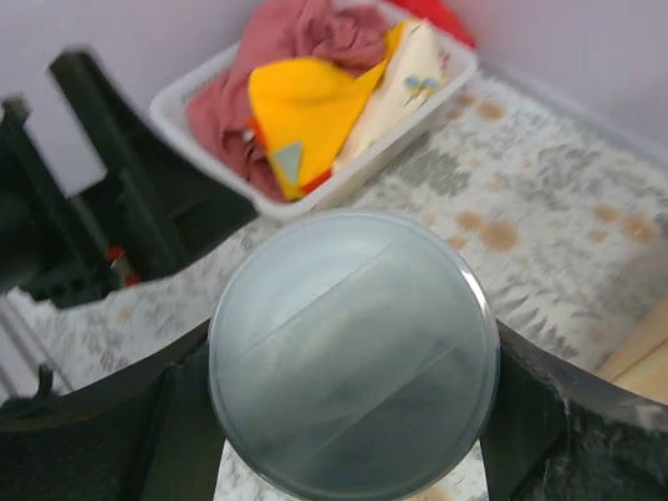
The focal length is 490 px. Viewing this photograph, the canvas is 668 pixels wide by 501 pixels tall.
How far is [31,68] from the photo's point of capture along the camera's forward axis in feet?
1.69

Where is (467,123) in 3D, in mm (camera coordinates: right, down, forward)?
(191, -181, 691)

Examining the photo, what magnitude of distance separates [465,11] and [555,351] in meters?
0.53

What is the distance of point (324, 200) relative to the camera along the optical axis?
54.8 cm

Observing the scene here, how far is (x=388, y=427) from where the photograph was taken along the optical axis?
0.362 ft

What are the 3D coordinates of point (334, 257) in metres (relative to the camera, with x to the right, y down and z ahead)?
(0.000, 0.002, 0.121)

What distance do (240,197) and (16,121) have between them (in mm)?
107

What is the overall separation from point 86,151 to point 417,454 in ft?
2.03

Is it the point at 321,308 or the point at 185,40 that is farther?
the point at 185,40

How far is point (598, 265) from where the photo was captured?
0.56 meters

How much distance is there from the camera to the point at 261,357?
116mm

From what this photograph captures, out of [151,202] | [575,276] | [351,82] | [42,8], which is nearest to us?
[151,202]

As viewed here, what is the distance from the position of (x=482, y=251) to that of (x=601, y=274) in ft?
0.46

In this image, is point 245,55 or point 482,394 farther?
point 245,55

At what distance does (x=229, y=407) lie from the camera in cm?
11.4

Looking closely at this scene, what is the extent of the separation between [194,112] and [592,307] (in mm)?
530

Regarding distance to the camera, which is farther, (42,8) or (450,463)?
(42,8)

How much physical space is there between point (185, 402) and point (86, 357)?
50.9 cm

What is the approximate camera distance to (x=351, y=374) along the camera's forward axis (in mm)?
114

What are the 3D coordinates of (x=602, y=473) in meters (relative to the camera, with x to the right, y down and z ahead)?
(0.034, 0.028, 0.059)

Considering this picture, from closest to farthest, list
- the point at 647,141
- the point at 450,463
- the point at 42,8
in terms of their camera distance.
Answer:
the point at 450,463 → the point at 42,8 → the point at 647,141

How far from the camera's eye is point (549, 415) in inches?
2.97

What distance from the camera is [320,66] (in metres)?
0.59
